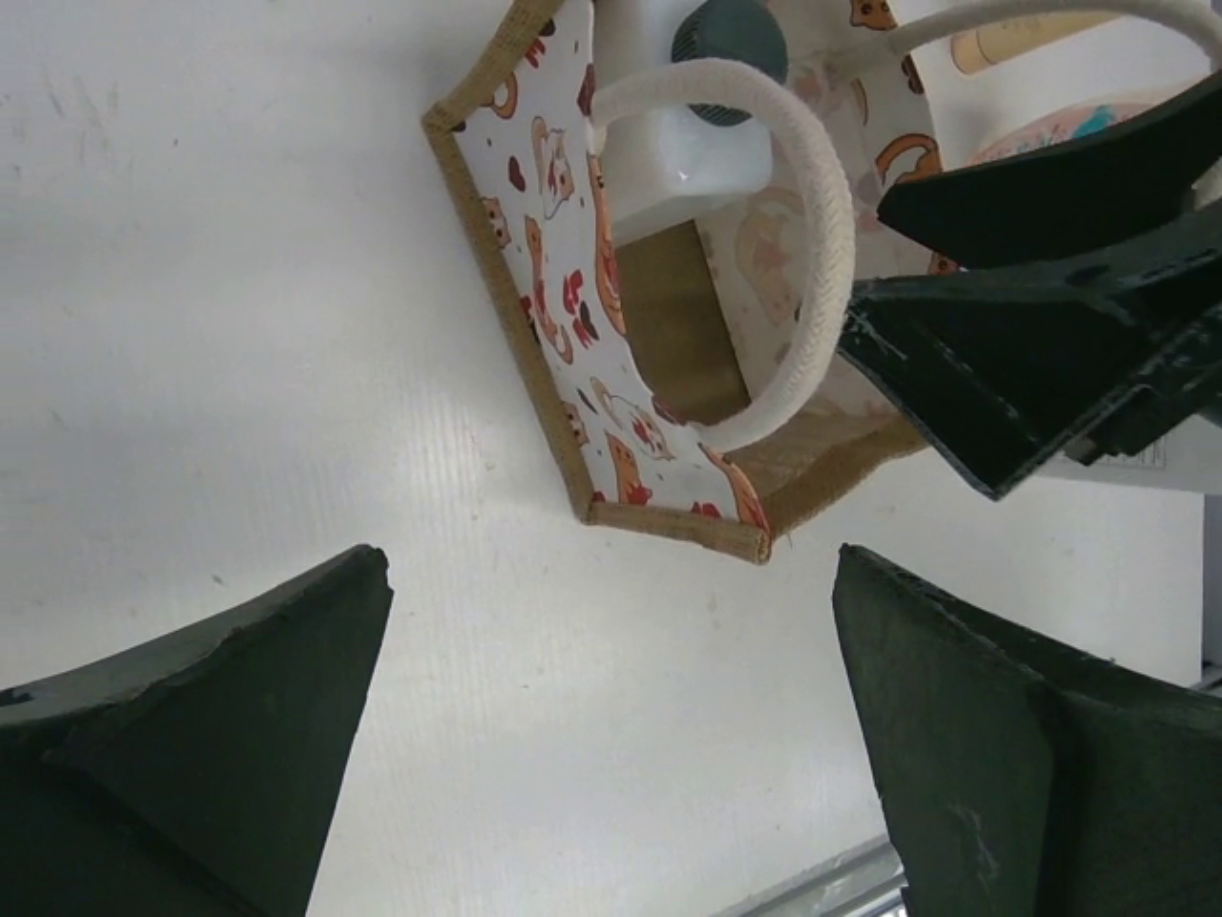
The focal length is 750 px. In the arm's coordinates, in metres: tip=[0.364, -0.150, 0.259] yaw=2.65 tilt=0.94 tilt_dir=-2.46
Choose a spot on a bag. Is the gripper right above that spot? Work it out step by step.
Bag: pixel (684, 428)
Where the gripper would land: (388, 486)
Gap right in the image ~ 0.068 m
Gap up in the image ~ 0.026 m
Image right, in the arm's axes = (cos(yaw), sin(yaw)) = (cos(2.65), sin(2.65)) = (-0.882, 0.472)
Image up, in the arm's axes = (-sin(yaw), cos(yaw)) = (-0.472, -0.882)
Move = gap right * image right + gap up * image up = 0.068 * (-0.882, 0.472) + 0.026 * (-0.472, -0.882) = (-0.072, 0.009) m
Goal = tip + move = (0.364, -0.150) + (-0.072, 0.009) = (0.292, -0.141) m
Length of the move = sqrt((-0.072)**2 + 0.009**2) = 0.073 m
Lined up (within 0.02 m)? 0.073 >= 0.02, so no
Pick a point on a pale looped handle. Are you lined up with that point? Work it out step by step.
Pale looped handle: pixel (711, 81)
Where the gripper would land: (388, 486)
Gap right in the image ~ 0.033 m
Gap up in the image ~ 0.107 m
Image right, in the arm's axes = (cos(yaw), sin(yaw)) = (cos(2.65), sin(2.65)) = (-0.882, 0.472)
Image up, in the arm's axes = (-sin(yaw), cos(yaw)) = (-0.472, -0.882)
Move = gap right * image right + gap up * image up = 0.033 * (-0.882, 0.472) + 0.107 * (-0.472, -0.882) = (-0.080, -0.079) m
Goal = tip + move = (0.364, -0.150) + (-0.080, -0.079) = (0.284, -0.229) m
Length of the move = sqrt((-0.080)**2 + (-0.079)**2) = 0.112 m
Lined up (within 0.02 m)? 0.112 >= 0.02, so no
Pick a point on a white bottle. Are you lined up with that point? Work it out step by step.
White bottle: pixel (676, 167)
Where the gripper would land: (388, 486)
Gap right in the image ~ 0.060 m
Gap up in the image ~ 0.110 m
Image right, in the arm's axes = (cos(yaw), sin(yaw)) = (cos(2.65), sin(2.65)) = (-0.882, 0.472)
Image up, in the arm's axes = (-sin(yaw), cos(yaw)) = (-0.472, -0.882)
Move = gap right * image right + gap up * image up = 0.060 * (-0.882, 0.472) + 0.110 * (-0.472, -0.882) = (-0.105, -0.069) m
Goal = tip + move = (0.364, -0.150) + (-0.105, -0.069) = (0.259, -0.219) m
Length of the move = sqrt((-0.105)**2 + (-0.069)**2) = 0.126 m
Lined up (within 0.02 m)? 0.126 >= 0.02, so no
